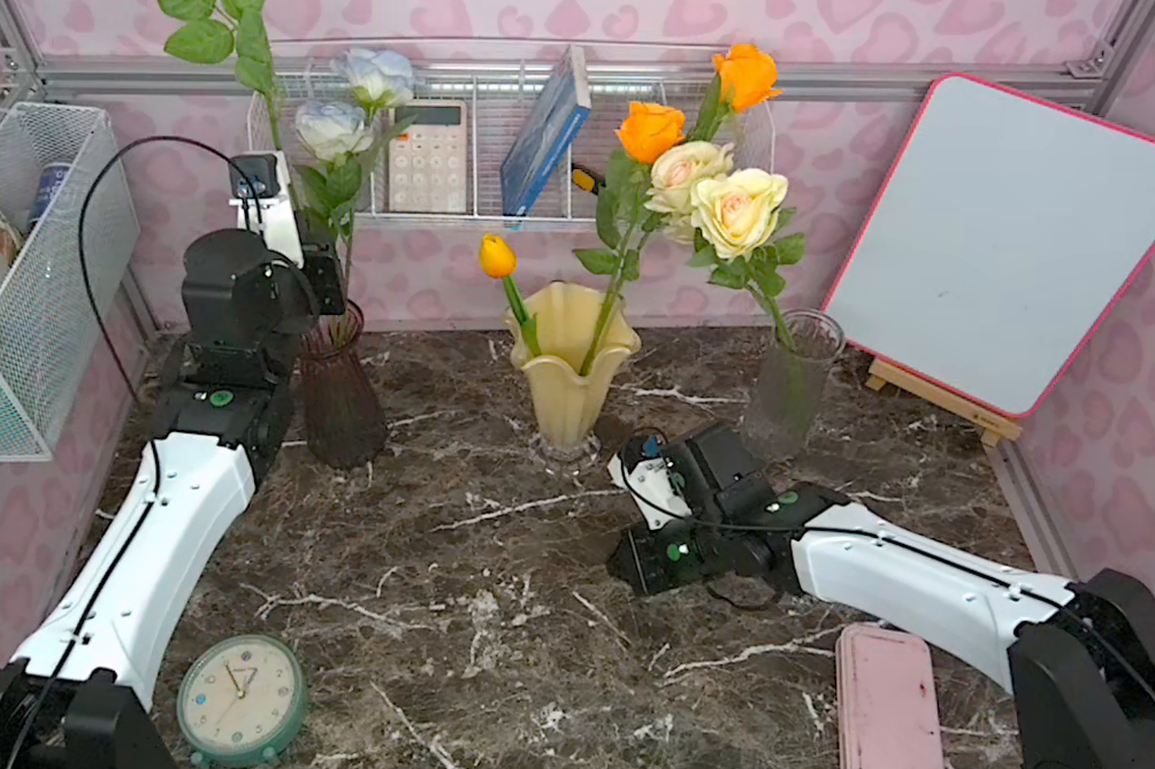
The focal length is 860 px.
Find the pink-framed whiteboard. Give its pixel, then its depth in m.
(989, 252), 0.926 m
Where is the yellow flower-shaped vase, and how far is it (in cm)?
(565, 395), 94.0 cm
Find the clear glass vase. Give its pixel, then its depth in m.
(804, 341), 1.004 m
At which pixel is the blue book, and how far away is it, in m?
(541, 148), 0.913 m
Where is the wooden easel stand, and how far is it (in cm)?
(992, 428), 108.0 cm
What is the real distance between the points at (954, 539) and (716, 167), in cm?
56.9
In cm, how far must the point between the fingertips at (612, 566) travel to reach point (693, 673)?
14.5
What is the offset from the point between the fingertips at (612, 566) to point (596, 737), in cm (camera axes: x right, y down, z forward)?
-1.9, 16.7, -2.8
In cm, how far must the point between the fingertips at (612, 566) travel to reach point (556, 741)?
18.4
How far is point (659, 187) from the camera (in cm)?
75.7
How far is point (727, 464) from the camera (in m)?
0.714
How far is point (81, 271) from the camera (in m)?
0.558
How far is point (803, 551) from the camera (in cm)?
62.2
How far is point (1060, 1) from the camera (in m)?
0.926
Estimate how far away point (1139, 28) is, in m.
0.904
